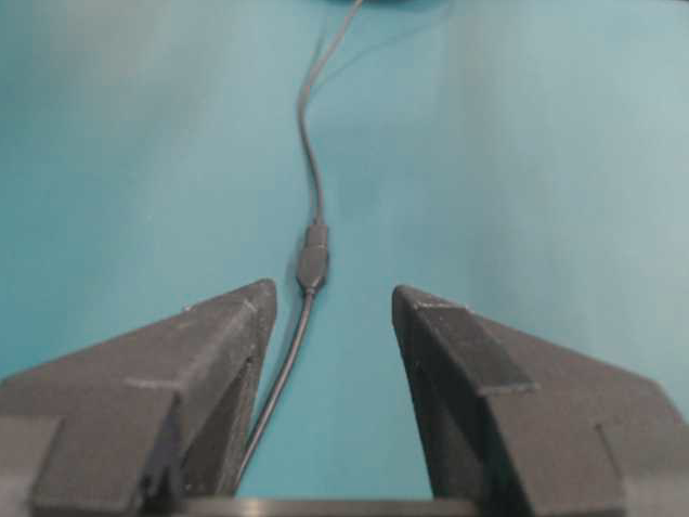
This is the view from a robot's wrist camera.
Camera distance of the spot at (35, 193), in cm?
I'd estimate 45 cm.
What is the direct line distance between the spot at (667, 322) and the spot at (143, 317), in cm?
roughly 31 cm
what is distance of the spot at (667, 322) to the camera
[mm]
Roughly 412 mm from the viewpoint.
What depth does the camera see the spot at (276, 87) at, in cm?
The depth is 54 cm.
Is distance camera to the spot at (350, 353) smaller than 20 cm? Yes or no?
no
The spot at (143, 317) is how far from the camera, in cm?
Looks like 40 cm.
